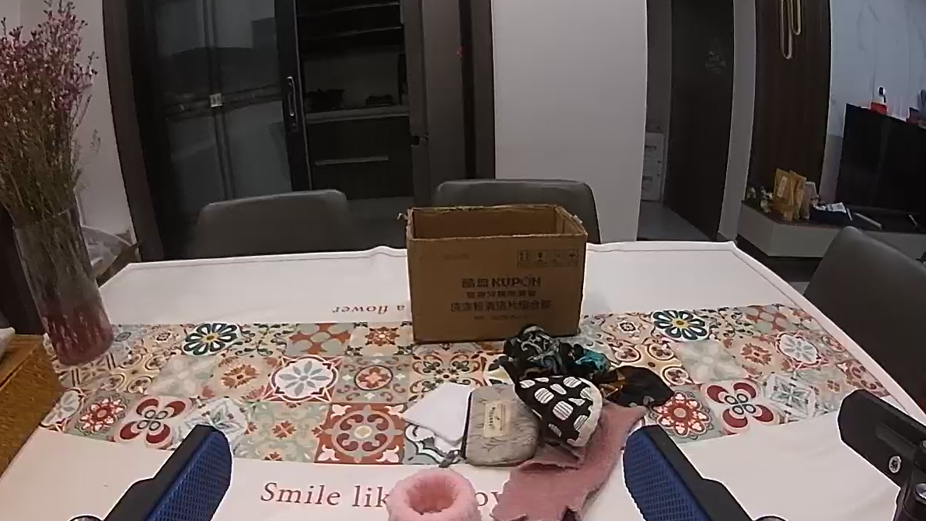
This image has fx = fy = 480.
Can you estimate how wide the cardboard box at (x=490, y=271) actually is?
roughly 23.1 cm
distance from camera to the grey pouch?
Roughly 47.3 cm.
